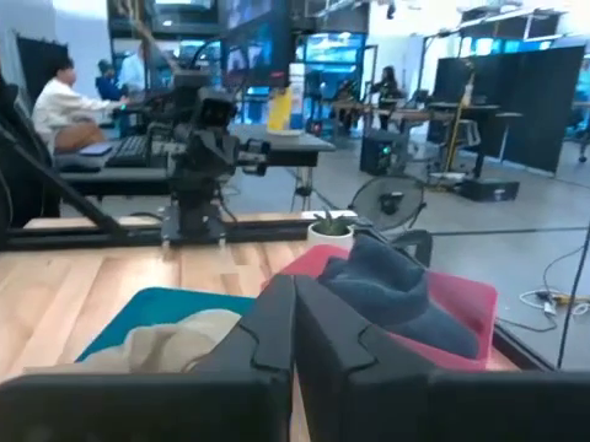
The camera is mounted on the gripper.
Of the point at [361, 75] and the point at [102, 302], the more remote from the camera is the point at [361, 75].
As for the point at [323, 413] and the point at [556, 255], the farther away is the point at [556, 255].
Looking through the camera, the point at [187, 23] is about 438.5 cm away.
